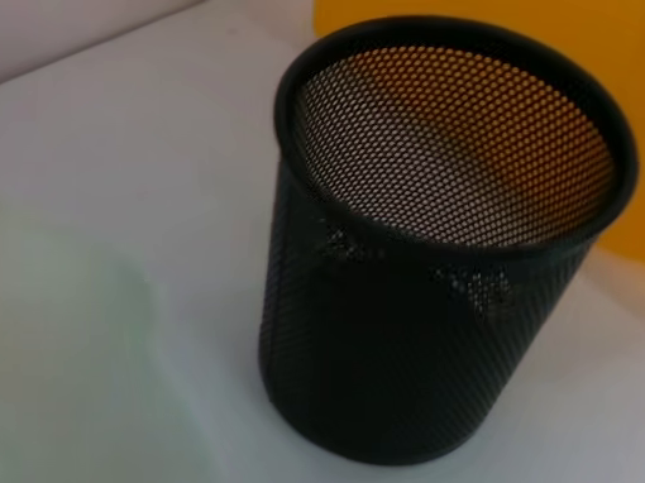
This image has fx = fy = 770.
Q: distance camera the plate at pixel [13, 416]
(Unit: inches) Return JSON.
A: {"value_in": 9.3}
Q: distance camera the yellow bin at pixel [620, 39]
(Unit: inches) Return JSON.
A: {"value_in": 9.2}
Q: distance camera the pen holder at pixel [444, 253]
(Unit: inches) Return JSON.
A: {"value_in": 6.2}
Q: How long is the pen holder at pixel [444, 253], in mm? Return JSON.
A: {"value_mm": 125}
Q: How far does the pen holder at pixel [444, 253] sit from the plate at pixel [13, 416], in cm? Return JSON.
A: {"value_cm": 14.4}
